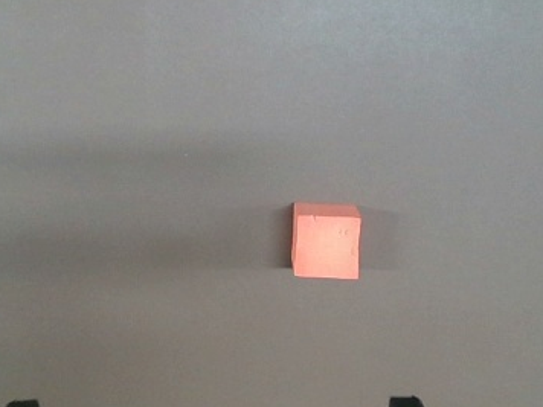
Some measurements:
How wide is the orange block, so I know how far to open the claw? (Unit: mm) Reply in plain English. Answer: 61 mm
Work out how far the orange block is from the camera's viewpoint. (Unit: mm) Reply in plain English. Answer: It's about 548 mm away.
